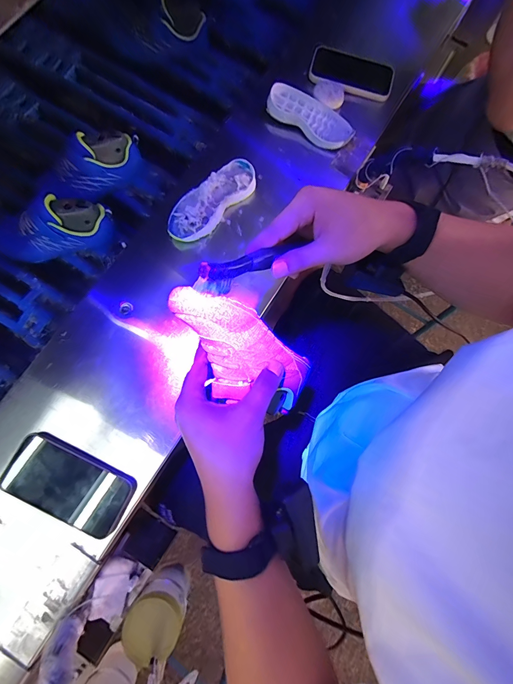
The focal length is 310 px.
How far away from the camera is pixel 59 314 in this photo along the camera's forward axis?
0.51 meters

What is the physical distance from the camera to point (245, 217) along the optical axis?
52.9 centimetres

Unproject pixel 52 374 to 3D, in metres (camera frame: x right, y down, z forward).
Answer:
(-0.299, 0.047, 0.459)

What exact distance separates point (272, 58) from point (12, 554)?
38.71 inches

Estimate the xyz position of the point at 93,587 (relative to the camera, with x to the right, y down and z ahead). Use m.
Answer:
(-0.220, 0.332, 0.423)

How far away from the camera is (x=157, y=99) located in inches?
24.64

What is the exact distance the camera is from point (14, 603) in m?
0.40

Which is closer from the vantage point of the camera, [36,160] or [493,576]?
[493,576]

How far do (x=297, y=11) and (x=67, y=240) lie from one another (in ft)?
2.41

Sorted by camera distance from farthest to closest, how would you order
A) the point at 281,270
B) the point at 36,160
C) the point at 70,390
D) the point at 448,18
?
the point at 448,18 > the point at 36,160 > the point at 70,390 > the point at 281,270

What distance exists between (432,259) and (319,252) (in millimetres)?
160

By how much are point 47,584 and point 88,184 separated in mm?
592

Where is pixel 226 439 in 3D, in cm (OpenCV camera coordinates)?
(-2.6, 8.4, 26.8)

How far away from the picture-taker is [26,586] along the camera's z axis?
1.315 ft

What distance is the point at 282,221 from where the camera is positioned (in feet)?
0.94

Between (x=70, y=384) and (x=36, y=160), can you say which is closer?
(x=70, y=384)

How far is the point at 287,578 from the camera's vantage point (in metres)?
0.31

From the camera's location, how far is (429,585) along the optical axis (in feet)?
0.68

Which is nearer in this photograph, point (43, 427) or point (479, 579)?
point (479, 579)

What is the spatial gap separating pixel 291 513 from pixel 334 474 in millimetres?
150

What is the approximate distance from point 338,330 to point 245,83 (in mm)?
549

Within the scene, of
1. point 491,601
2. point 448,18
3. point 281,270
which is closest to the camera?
point 491,601

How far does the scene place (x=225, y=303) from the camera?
0.888 feet
